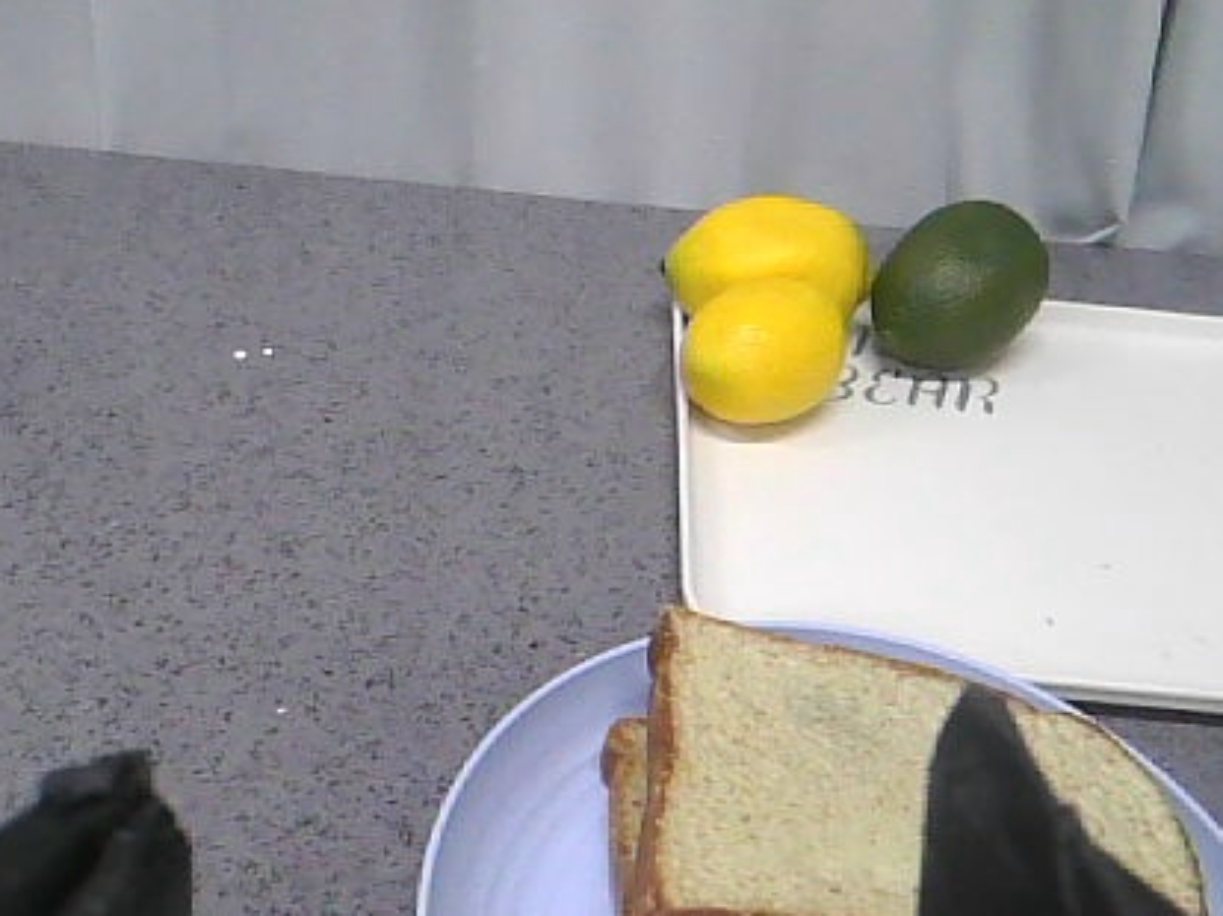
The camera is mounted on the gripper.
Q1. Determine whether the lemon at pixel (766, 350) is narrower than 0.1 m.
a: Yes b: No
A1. a

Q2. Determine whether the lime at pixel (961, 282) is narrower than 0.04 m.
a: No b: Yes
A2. a

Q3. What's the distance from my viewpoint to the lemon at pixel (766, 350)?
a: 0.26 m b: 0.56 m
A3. b

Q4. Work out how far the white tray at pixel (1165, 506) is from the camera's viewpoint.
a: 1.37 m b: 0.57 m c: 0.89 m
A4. b

